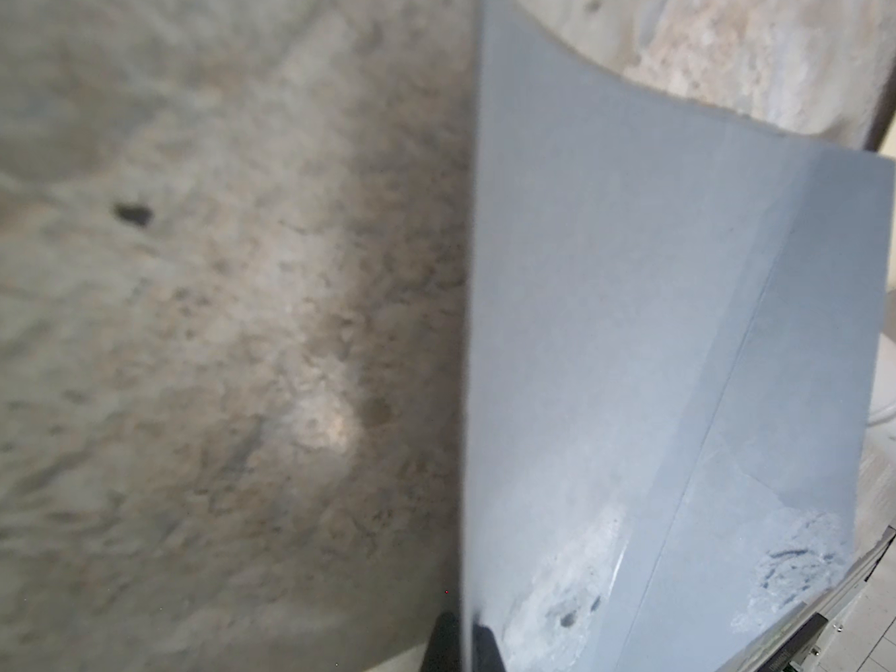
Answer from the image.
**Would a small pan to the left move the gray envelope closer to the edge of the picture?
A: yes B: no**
A

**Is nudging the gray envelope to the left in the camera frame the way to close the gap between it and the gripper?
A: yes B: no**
A

